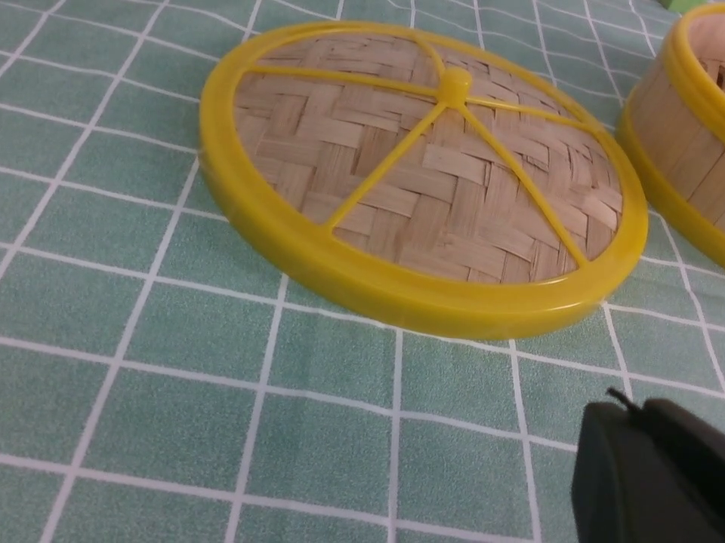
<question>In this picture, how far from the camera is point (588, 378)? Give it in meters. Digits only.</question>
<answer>0.271</answer>
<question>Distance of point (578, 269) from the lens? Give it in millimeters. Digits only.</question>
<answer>287</answer>
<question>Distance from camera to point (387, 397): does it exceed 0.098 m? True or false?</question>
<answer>true</answer>
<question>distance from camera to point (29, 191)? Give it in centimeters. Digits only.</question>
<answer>26.5</answer>
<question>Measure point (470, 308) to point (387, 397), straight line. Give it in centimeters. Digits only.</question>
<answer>4.8</answer>
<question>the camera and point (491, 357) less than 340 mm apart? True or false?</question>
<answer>true</answer>
